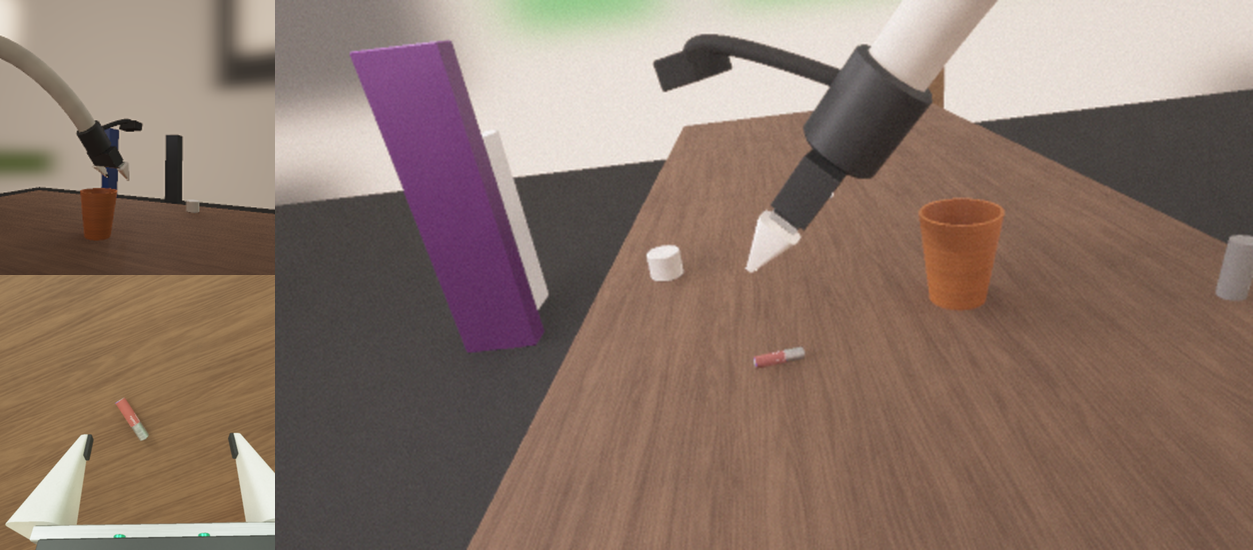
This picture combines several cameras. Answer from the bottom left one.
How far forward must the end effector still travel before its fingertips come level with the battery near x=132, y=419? The forward distance from the fingertips along the tool axis to the battery near x=132, y=419 is 6.2 centimetres.
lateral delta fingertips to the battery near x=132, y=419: Compared with the fingertips, the battery near x=132, y=419 sits off to the side by 2.7 centimetres to the left.
